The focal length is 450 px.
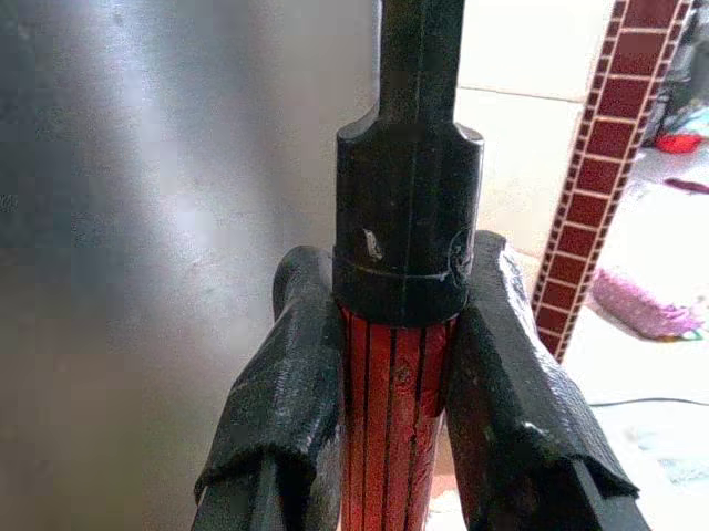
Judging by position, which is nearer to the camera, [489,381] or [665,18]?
[489,381]

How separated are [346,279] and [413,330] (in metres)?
0.013

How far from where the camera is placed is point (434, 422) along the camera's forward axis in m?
0.086

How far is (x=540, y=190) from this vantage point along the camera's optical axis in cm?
64.0

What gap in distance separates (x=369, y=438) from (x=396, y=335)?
2.7cm

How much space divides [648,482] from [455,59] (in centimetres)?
112.5

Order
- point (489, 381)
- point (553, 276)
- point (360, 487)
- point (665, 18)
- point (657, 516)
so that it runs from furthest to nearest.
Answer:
1. point (657, 516)
2. point (553, 276)
3. point (665, 18)
4. point (360, 487)
5. point (489, 381)

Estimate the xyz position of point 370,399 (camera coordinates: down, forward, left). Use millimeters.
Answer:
(24, 81, -2)

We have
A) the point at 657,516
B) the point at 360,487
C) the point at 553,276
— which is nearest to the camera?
the point at 360,487

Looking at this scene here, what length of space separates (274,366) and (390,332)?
19 mm

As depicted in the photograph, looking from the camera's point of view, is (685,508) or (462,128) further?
(685,508)

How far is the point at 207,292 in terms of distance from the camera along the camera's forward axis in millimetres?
428

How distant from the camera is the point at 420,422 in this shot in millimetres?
84

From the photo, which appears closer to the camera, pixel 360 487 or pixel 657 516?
pixel 360 487

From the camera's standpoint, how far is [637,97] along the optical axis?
53.3 cm

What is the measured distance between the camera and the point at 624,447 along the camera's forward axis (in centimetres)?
97.3

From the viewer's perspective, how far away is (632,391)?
111.4 cm

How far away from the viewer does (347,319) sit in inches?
3.00

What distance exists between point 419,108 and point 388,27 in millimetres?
11

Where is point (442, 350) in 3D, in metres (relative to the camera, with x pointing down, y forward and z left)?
(0.014, 0.075, -0.014)

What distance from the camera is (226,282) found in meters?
0.447

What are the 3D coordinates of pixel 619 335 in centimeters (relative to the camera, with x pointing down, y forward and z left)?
(19.9, 128.2, -74.8)
